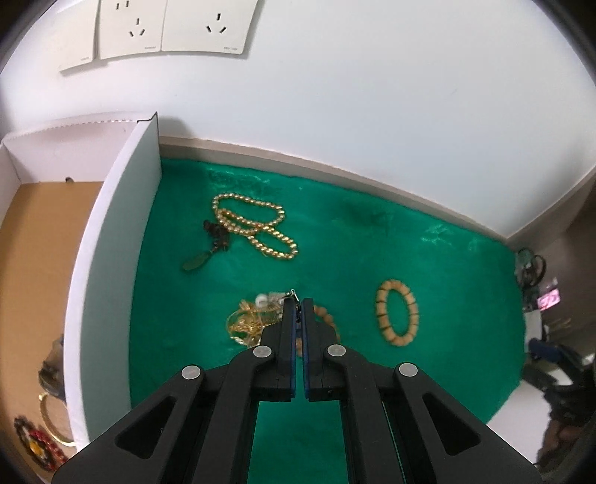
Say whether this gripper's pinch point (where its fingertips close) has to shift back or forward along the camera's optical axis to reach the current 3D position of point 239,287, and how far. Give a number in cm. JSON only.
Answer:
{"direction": "forward", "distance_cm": 10.5}

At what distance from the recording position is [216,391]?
0.198ft

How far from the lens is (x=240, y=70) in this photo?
174 millimetres

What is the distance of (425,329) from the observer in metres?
0.301

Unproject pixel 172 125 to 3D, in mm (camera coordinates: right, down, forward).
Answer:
(-144, -143, 218)

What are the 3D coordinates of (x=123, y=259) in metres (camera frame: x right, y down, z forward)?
(-0.154, 0.012, 0.166)

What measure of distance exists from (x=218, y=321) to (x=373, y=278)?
20.8cm

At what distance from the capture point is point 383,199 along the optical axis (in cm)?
34.0

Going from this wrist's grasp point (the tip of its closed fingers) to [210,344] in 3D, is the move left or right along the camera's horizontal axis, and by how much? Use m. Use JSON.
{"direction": "left", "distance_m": 0.081}

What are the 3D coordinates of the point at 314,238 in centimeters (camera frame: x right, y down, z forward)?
(2.6, -1.0, 29.6)

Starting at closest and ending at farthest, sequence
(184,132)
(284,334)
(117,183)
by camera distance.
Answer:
(284,334) → (117,183) → (184,132)

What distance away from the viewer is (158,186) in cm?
24.8

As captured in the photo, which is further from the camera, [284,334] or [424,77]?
[424,77]

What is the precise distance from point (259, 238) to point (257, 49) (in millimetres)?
209

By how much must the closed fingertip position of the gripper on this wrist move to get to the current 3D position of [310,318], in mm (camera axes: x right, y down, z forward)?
(7, -2, -31)

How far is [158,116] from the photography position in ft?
0.662

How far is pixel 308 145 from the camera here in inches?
10.58

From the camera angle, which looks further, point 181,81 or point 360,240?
point 360,240

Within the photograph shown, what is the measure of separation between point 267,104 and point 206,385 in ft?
0.821

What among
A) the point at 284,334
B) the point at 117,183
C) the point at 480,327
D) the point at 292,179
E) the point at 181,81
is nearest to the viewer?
the point at 284,334

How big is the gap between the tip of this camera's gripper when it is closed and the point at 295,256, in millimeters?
146

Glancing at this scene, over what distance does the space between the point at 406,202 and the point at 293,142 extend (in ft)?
0.714

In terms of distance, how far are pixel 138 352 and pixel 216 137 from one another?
0.831 feet

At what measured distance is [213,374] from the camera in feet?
0.220

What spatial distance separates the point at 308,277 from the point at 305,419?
165 mm

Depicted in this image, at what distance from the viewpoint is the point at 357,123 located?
23.9 centimetres

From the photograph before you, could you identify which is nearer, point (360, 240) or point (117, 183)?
point (117, 183)
